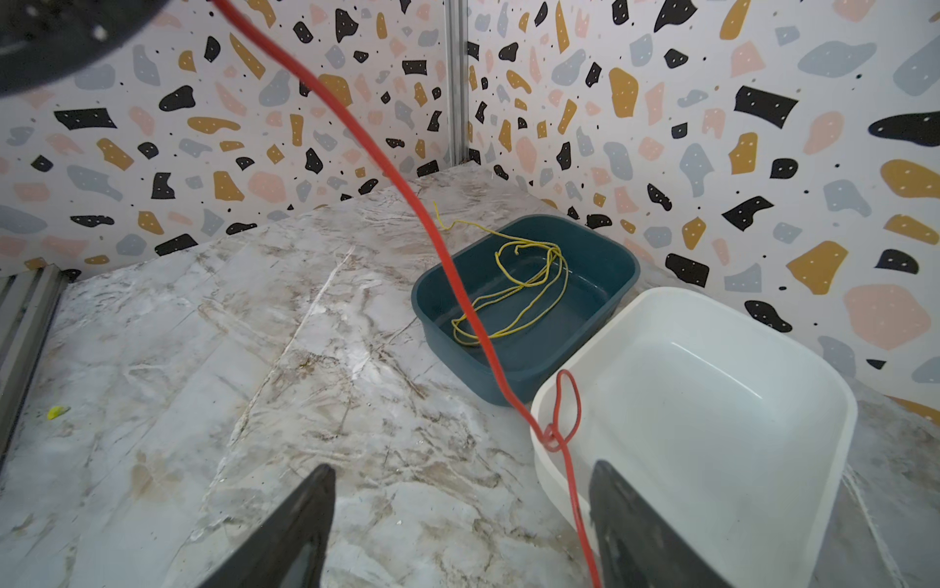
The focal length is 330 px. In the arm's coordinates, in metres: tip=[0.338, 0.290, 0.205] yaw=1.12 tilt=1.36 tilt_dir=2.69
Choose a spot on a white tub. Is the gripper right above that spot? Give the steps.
White tub: pixel (677, 294)
Going straight down, the gripper lands: below the image
Offset right in the image ~ 0.223 m
Offset up in the image ~ 0.215 m
Image right, in the arm's axes = (cos(yaw), sin(yaw)) = (cos(1.12), sin(1.12)) = (0.436, 0.900)
Image up, in the arm's axes = (-sin(yaw), cos(yaw)) = (-0.900, 0.436)
Move = offset right * image right + offset up * image up = 0.223 * (0.436, 0.900) + 0.215 * (-0.900, 0.436) = (-0.096, 0.294) m
Goal = tip + move = (0.338, 0.290) + (-0.096, 0.294) = (0.242, 0.584) m
Distance to move = sqrt((-0.096)**2 + 0.294**2) = 0.309 m
Lined up (within 0.02 m)? 0.309 >= 0.02, so no
